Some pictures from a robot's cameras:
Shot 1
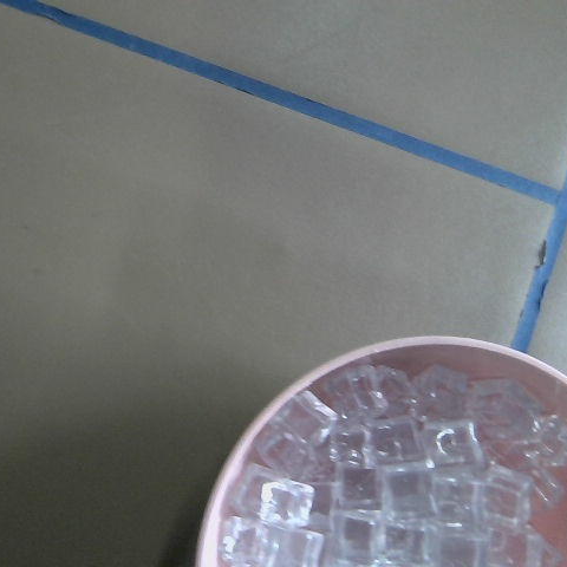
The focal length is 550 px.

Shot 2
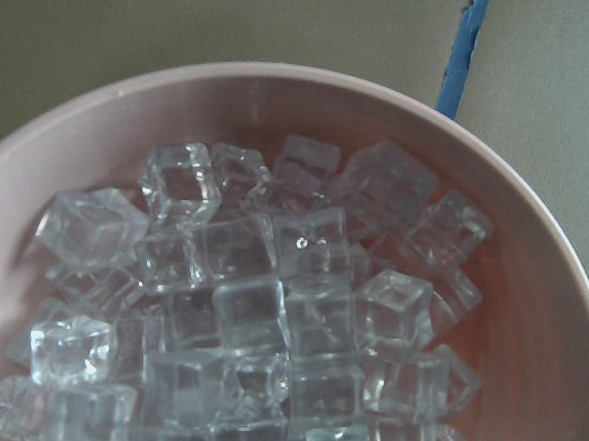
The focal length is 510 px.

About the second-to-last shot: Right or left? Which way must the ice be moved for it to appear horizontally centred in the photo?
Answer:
left
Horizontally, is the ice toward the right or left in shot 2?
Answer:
left
